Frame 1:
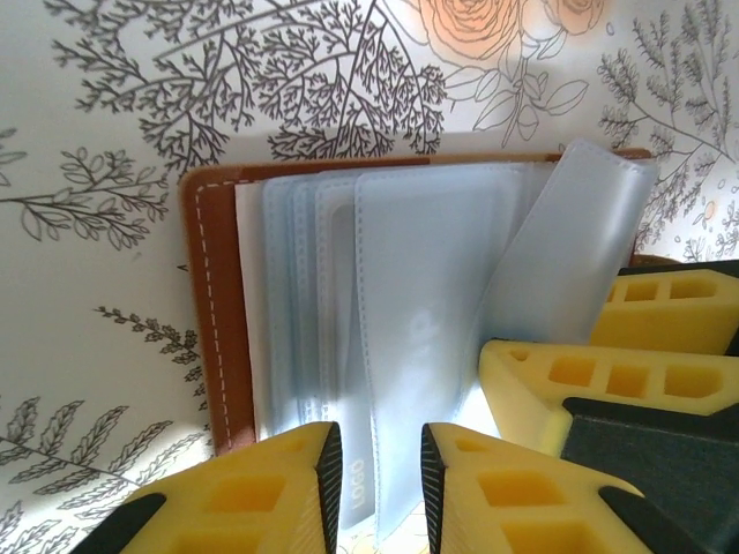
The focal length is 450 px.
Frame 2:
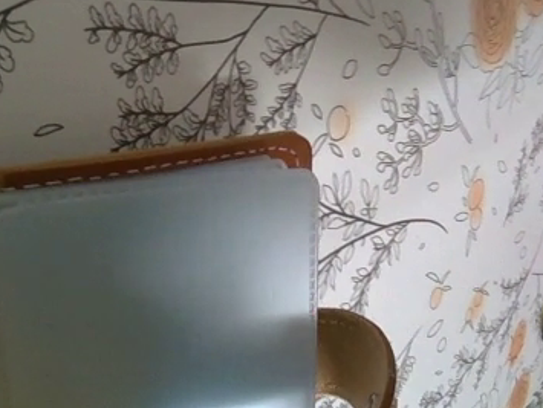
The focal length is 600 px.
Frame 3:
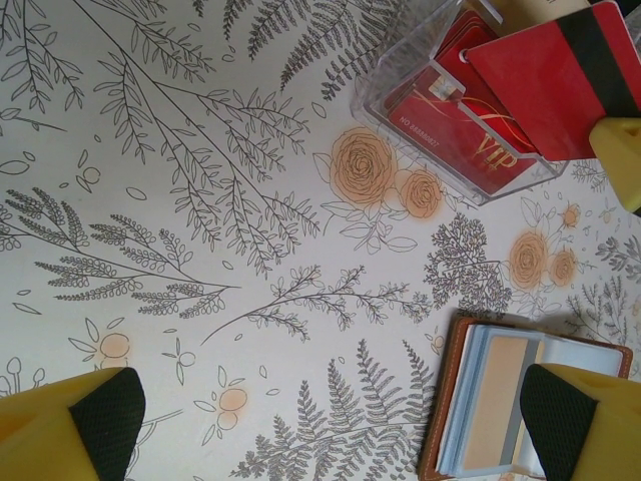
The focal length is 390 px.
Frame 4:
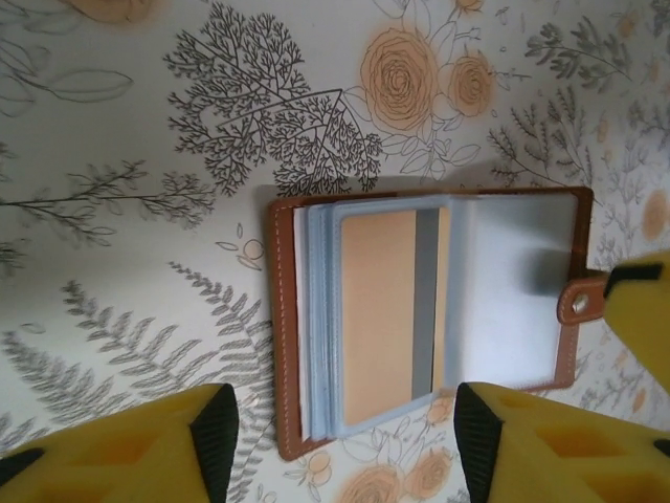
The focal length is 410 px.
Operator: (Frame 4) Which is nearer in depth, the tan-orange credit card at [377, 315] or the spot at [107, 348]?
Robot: spot at [107, 348]
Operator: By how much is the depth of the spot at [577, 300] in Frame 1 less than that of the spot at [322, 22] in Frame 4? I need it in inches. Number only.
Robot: 1.1
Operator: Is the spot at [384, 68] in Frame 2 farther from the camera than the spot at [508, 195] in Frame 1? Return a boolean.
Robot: True
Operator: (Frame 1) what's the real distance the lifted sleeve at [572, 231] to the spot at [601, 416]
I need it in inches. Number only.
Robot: 1.8
